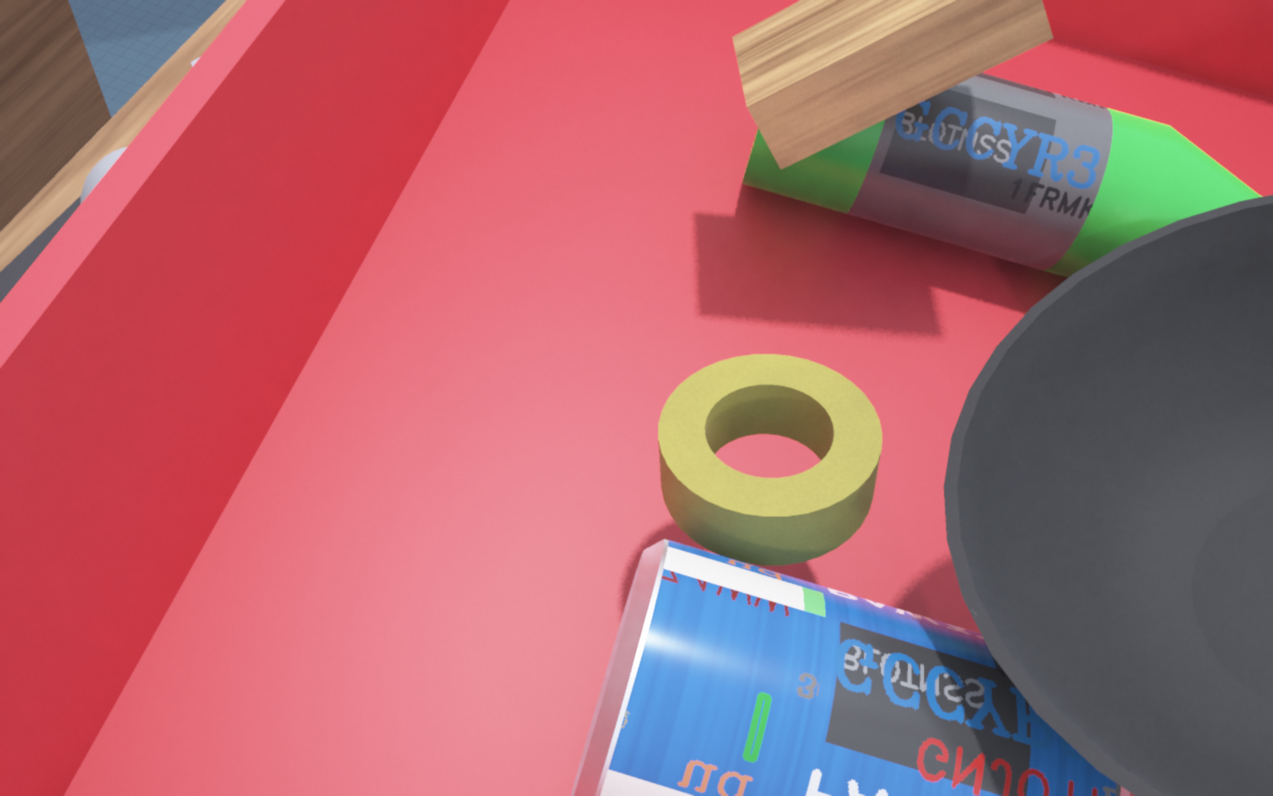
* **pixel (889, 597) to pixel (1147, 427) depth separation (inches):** 1.7
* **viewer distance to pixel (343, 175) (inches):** 12.3
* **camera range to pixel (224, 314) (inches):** 10.2
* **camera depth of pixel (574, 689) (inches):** 11.1
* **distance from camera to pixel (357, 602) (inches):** 11.3
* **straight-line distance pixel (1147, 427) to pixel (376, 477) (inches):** 8.4
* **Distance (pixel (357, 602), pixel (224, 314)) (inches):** 3.4
